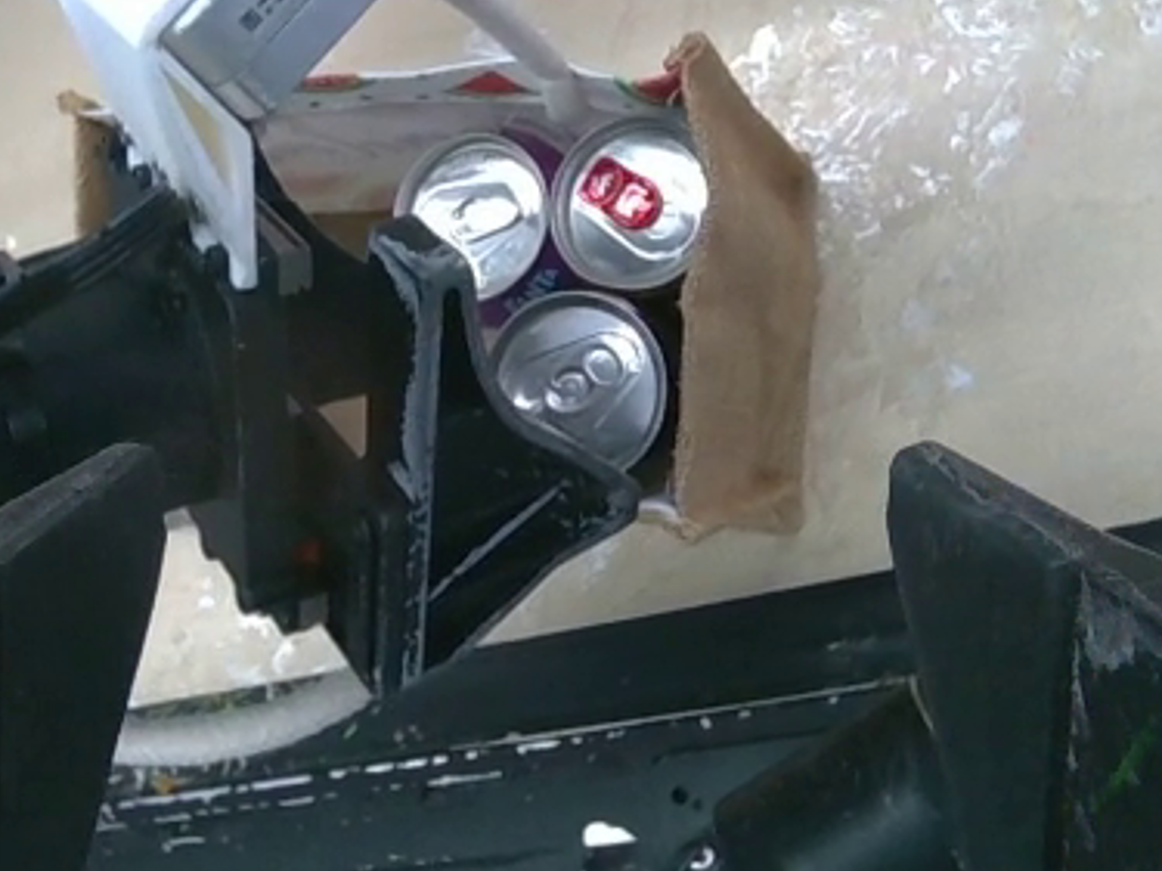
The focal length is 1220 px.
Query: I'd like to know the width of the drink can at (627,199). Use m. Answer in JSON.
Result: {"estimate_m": 0.046}
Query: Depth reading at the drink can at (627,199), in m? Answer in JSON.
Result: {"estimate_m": 0.344}
